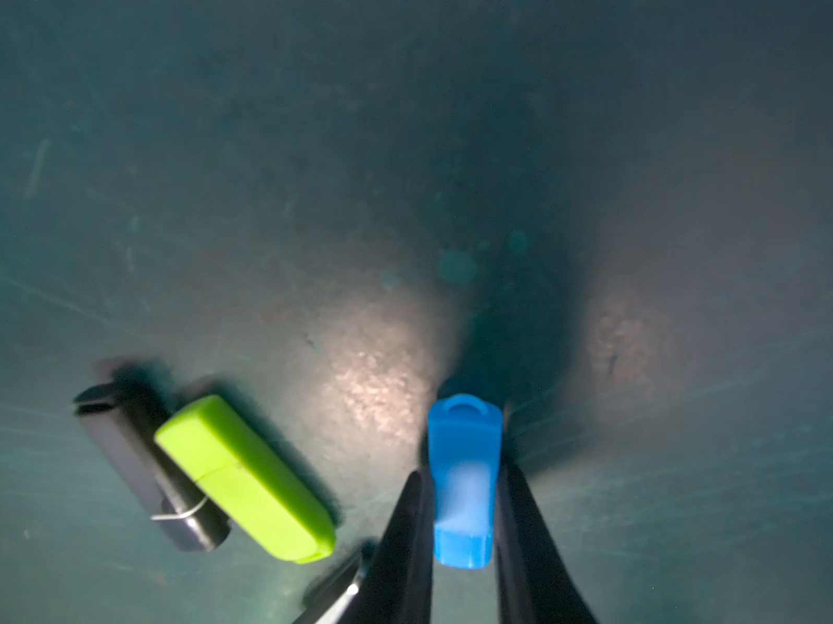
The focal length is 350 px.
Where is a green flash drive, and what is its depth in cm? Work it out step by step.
Location: (229, 462)
Endpoints: (179, 410), (321, 558)
Apparent size = √((321 − 179)² + (558 − 410)²) = 205 px
Real size ≈ 5.8 cm
Depth = focal length × real size ÷ apparent size = 350 × 5.8 ÷ 205 = 9.9 cm
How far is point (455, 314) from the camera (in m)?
0.079
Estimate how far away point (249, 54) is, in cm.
6.3
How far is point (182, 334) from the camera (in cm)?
8.9
